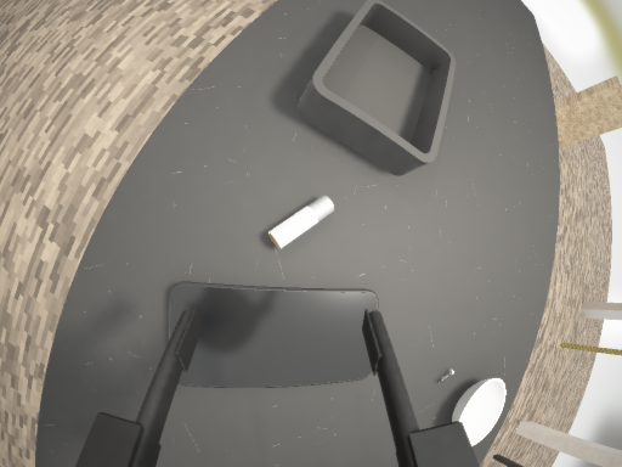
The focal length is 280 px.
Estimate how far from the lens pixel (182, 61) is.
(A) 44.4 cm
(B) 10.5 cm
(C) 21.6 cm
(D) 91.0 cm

D

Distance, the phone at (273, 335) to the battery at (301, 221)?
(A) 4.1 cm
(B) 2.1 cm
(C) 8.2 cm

C

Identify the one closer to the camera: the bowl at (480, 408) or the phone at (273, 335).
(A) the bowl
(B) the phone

B

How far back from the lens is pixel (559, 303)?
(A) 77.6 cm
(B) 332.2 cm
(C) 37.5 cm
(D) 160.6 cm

D

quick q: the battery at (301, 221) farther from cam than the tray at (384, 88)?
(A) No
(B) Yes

A

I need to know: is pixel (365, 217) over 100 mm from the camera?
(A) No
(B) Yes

B

